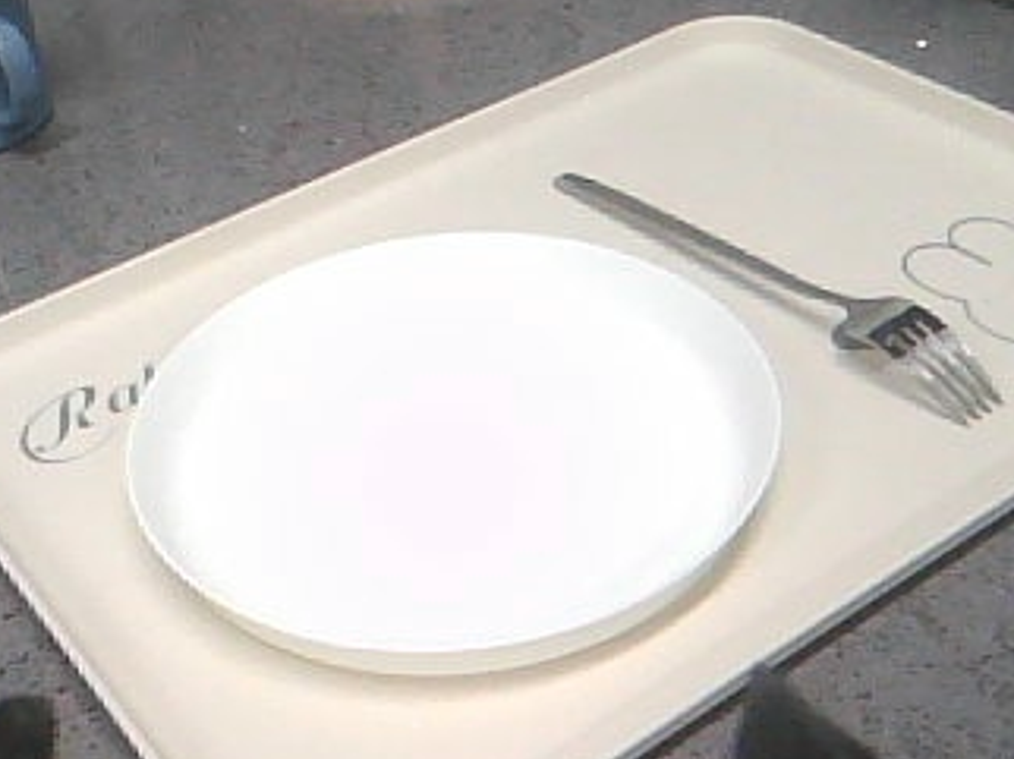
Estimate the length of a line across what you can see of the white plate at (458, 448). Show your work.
Real size ≈ 18.0 cm
Edge pixels: (130, 453), (776, 453)
Size in pixels = 776 - 130 = 646 px
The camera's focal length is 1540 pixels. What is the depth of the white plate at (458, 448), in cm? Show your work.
Depth = focal length * real size / size in pixels = 1540 * 18.0 / 646 = 42.9 cm
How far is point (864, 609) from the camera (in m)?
0.393
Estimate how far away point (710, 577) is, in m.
0.403
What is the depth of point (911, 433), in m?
0.440
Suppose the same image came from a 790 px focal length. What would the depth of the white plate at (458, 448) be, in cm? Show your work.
Depth = focal length * real size / size in pixels = 790 * 18.0 / 646 = 22.0 cm
